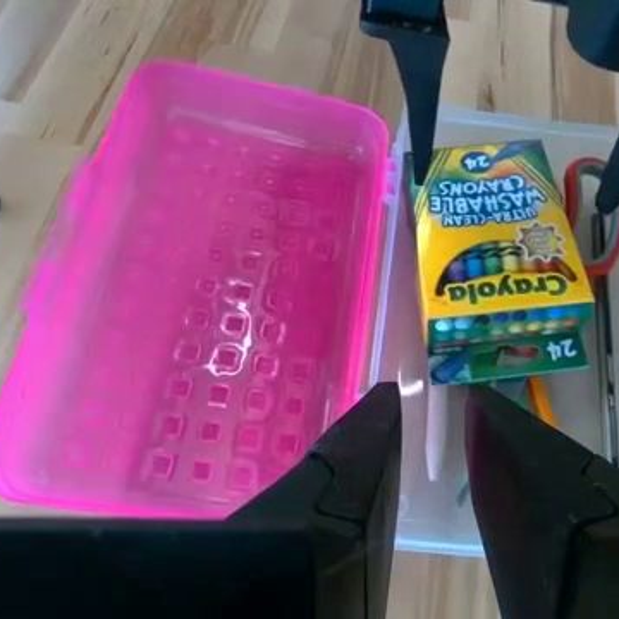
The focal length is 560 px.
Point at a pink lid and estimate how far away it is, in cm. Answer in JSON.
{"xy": [181, 310], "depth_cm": 27.5}
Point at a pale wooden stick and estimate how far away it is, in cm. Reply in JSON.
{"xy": [432, 441], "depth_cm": 25.5}
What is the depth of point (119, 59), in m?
0.343
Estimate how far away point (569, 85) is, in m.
0.356
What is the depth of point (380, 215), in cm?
29.5
